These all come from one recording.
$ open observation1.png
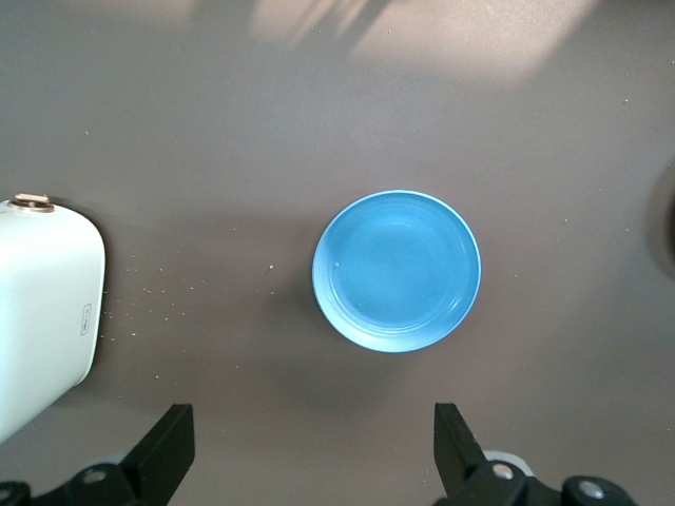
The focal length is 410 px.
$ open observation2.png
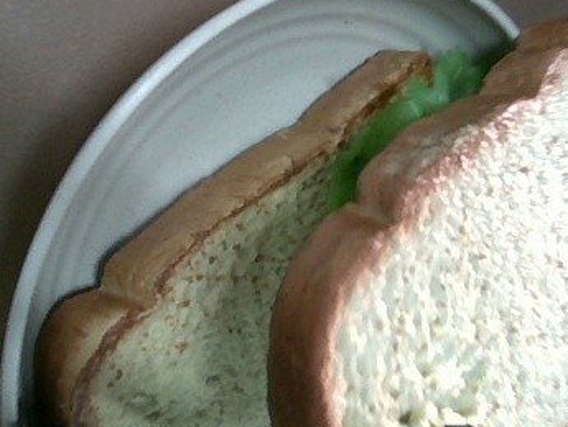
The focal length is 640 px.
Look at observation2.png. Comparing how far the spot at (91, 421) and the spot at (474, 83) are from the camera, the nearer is the spot at (91, 421).
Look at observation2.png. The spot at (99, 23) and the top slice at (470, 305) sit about 4.5 inches from each other.
